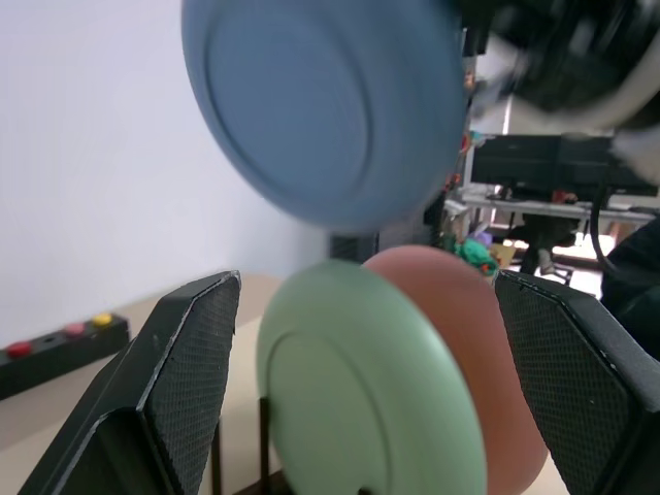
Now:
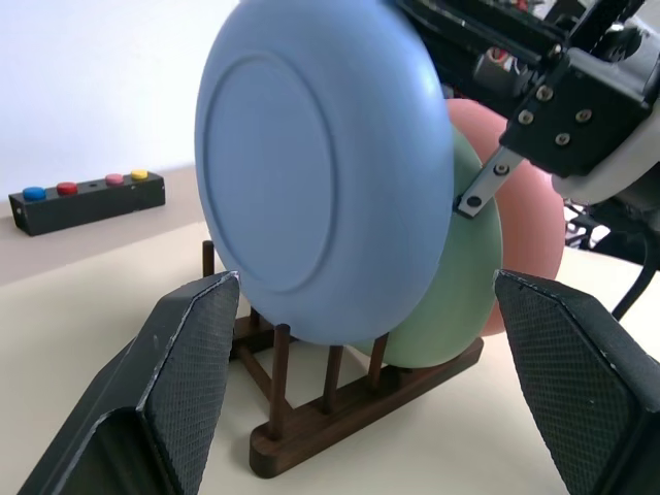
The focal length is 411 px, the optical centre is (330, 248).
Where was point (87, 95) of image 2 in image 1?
[49, 241]
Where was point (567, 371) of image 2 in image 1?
on the gripper
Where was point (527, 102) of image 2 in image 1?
moved
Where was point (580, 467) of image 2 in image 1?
on the gripper
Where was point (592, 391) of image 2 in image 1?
on the gripper
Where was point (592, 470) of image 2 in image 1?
on the gripper
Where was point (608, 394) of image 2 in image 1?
on the gripper
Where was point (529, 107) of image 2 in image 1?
moved
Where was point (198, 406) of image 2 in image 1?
on the gripper
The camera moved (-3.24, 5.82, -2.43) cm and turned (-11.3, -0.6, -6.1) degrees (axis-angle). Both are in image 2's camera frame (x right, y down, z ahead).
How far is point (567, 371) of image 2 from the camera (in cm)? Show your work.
In image 1: it moves with the camera, so can't triangulate
Depth by eye ≈ 7.1 cm
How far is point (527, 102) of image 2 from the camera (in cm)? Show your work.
In image 1: it moved, so can't triangulate
Depth by eye ≈ 14.8 cm
